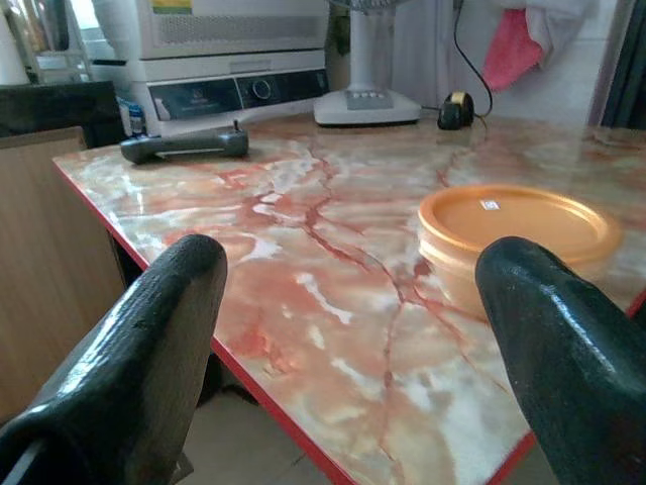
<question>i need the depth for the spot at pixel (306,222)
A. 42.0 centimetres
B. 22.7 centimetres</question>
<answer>A. 42.0 centimetres</answer>
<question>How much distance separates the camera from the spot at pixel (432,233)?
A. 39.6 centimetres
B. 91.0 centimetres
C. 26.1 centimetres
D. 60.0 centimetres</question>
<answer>C. 26.1 centimetres</answer>
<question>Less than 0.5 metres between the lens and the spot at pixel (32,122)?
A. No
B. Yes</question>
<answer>A. No</answer>
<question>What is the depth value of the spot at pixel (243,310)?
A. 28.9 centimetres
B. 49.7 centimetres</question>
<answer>A. 28.9 centimetres</answer>
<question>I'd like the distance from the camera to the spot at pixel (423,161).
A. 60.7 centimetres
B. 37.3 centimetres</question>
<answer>A. 60.7 centimetres</answer>
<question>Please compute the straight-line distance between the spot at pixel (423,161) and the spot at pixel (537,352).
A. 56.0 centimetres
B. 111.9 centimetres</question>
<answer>A. 56.0 centimetres</answer>
